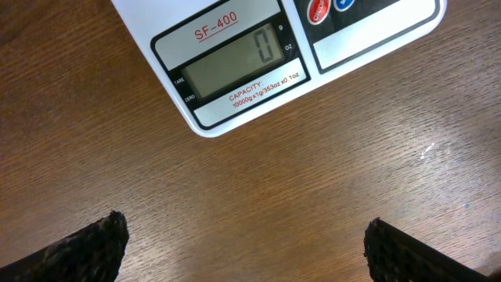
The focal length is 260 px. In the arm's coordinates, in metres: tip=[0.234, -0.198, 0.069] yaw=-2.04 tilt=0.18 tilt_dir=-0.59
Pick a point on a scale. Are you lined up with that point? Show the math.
Scale: pixel (240, 54)
Spot straight below the gripper: (247, 158)
Error right in the picture: about -0.004 m
Error up in the picture: about 0.065 m
Picture right, in the arm's axes = (cos(yaw), sin(yaw)) = (cos(-2.04), sin(-2.04)) = (-0.452, -0.892)
Picture up, in the arm's axes = (-sin(yaw), cos(yaw)) = (0.892, -0.452)
Move = error right * picture right + error up * picture up = -0.004 * (-0.452, -0.892) + 0.065 * (0.892, -0.452) = (0.060, -0.026) m
Goal = tip + move = (0.234, -0.198) + (0.060, -0.026) = (0.294, -0.224) m
Distance to move = sqrt(0.060^2 + (-0.026)^2) = 0.065 m
Lined up (within 0.02 m)? 0.065 >= 0.02, so no
